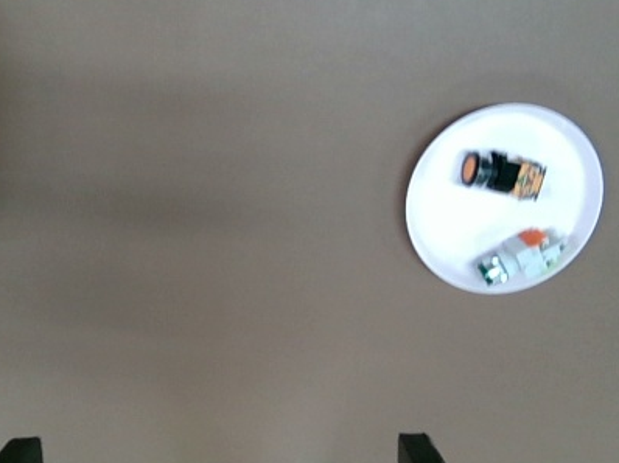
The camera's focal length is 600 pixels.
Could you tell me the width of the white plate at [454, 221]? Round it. 0.19 m
